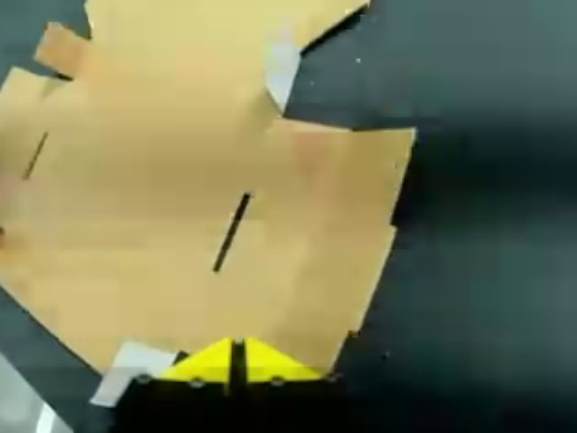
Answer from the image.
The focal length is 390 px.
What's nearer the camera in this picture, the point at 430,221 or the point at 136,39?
the point at 430,221
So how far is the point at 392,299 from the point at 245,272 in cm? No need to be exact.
about 7 cm
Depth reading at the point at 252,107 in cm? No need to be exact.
about 22 cm
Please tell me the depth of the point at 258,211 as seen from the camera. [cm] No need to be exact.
about 20 cm
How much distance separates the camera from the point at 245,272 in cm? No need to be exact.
about 19 cm
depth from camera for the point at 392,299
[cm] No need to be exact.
about 17 cm
